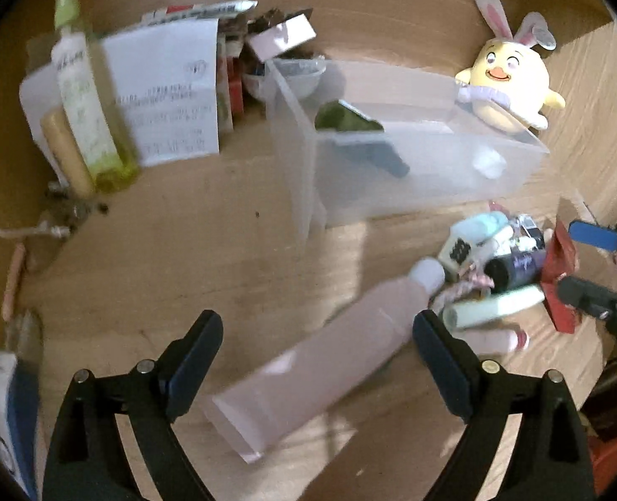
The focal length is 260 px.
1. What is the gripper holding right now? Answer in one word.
Nothing
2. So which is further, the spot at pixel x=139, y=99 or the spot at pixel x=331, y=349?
The spot at pixel x=139, y=99
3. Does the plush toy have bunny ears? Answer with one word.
Yes
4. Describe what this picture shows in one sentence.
A black two-fingered gripper is open over a wooden surface with a pale pink tube-like item, a clear plastic bin, a yellow plush toy with bunny ears, a bottle of yellowish liquid and a pile of small items.
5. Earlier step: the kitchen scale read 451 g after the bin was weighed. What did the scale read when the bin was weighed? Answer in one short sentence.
The scale read 451 g.
